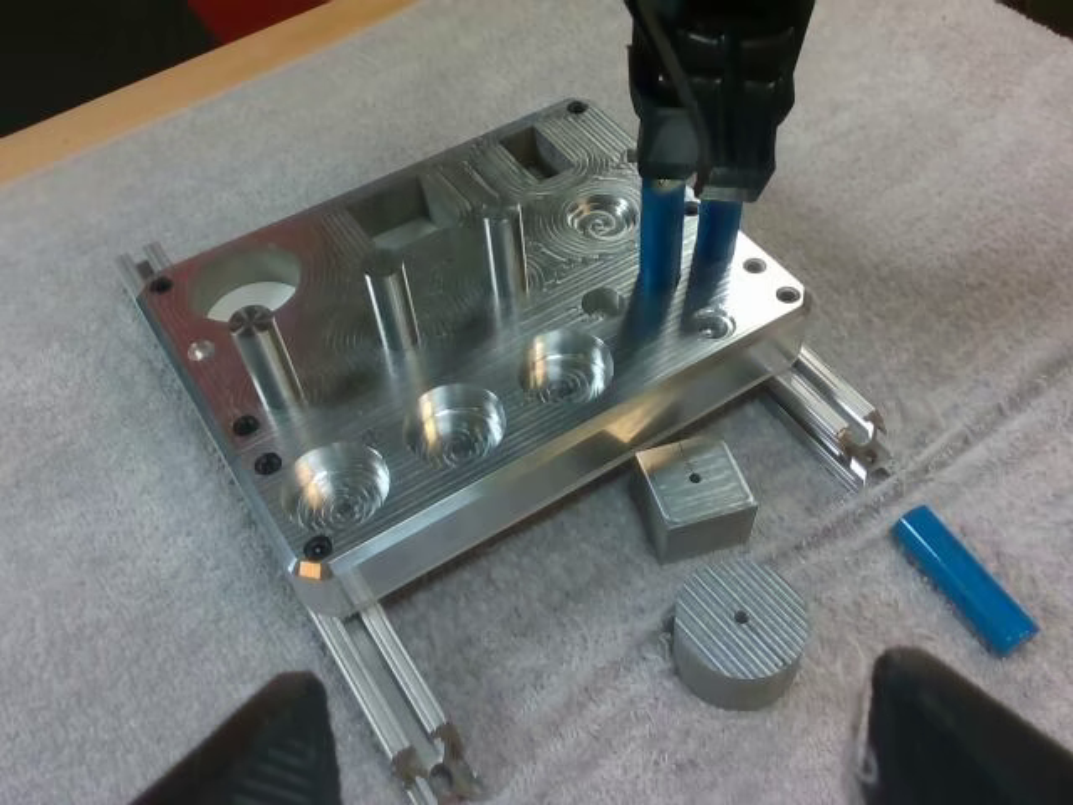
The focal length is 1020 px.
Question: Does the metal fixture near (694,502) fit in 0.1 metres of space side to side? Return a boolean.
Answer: True

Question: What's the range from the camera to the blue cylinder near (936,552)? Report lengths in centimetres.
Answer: Close to 41.2 centimetres.

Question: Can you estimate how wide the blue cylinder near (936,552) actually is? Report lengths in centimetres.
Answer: Roughly 1.8 centimetres.

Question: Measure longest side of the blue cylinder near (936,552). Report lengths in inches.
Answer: It's about 2.5 inches long.

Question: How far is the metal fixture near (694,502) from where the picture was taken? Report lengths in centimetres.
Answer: Roughly 41.2 centimetres.

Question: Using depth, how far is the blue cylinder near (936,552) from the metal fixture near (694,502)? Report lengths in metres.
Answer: The distance is about 0.098 metres.

